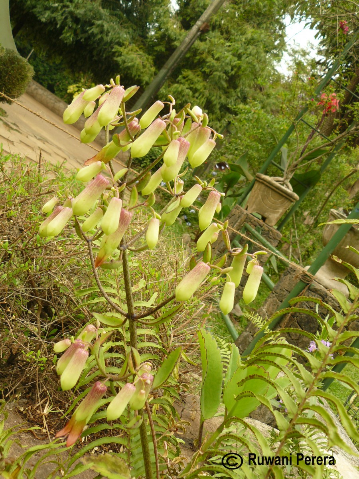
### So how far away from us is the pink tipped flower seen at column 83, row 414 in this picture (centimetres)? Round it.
38

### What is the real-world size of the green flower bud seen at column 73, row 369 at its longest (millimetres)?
33

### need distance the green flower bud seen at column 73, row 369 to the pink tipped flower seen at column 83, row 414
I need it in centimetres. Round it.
3

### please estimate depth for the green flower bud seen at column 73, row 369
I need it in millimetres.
382

